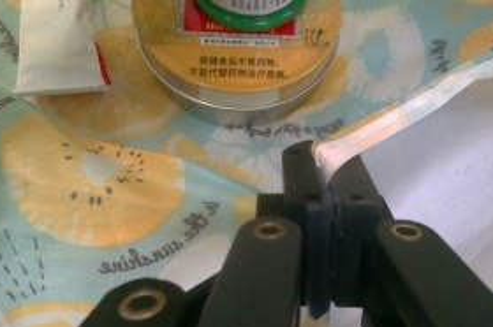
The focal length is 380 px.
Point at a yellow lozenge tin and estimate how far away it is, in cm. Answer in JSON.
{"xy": [240, 76], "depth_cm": 12.1}
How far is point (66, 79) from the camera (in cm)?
12.9
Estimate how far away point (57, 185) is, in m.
0.101
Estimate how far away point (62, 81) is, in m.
0.129
